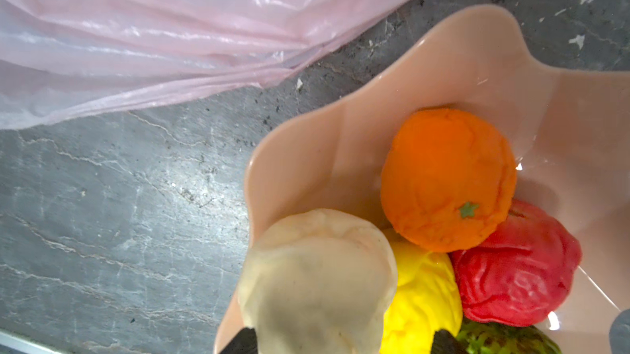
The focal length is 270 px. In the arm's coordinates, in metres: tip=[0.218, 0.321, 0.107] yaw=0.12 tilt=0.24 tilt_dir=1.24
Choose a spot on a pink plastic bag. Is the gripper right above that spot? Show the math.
Pink plastic bag: pixel (100, 36)
Where the gripper would land: (343, 341)
Error right in the image ≈ -0.084 m
Error up in the image ≈ 0.098 m
Image right, in the arm's axes = (cos(yaw), sin(yaw)) = (cos(0.12), sin(0.12)) = (0.993, 0.120)
Image up, in the arm's axes = (-sin(yaw), cos(yaw)) = (-0.120, 0.993)
Move = error right × image right + error up × image up = -0.084 × (0.993, 0.120) + 0.098 × (-0.120, 0.993) = (-0.095, 0.087) m
New position = tip + move = (0.218, 0.321) + (-0.095, 0.087) = (0.123, 0.408) m
Distance to move = √((-0.095)² + 0.087²) = 0.129 m
Lined up (within 0.02 m)? 0.129 ≥ 0.02, so no
